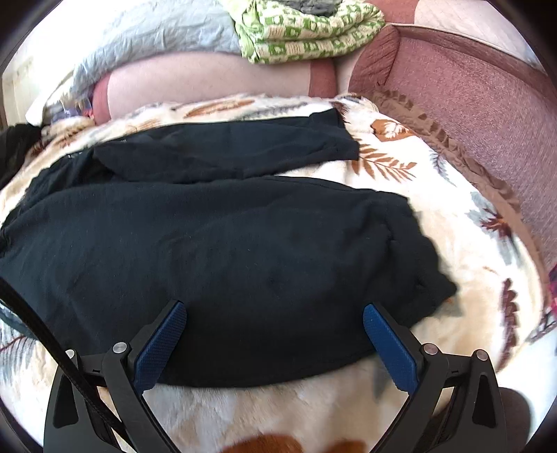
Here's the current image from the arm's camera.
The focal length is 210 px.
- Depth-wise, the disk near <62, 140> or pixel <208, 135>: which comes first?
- not in the image
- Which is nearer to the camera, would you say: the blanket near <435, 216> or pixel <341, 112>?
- the blanket near <435, 216>
